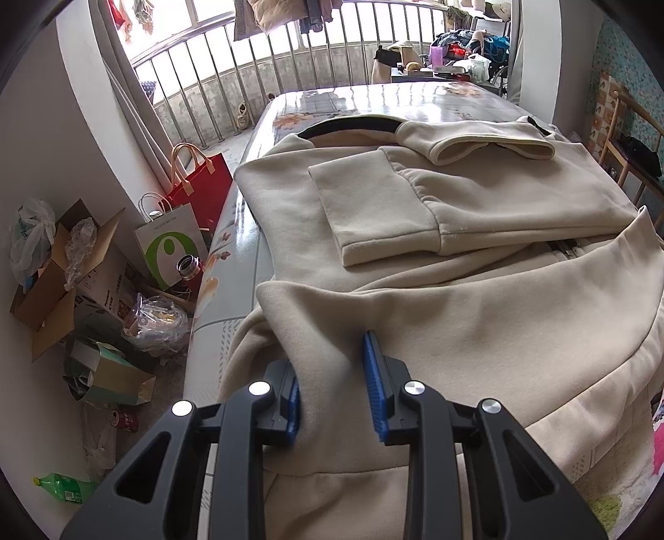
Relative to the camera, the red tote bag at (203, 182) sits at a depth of 89.3 centimetres.
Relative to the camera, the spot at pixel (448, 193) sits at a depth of 16.2 centimetres.
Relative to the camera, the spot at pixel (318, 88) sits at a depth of 165.4 centimetres.
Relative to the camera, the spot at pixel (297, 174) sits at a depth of 21.2 centimetres.
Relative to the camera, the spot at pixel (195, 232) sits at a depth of 78.1 centimetres.
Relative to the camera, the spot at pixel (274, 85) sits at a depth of 153.9 centimetres.
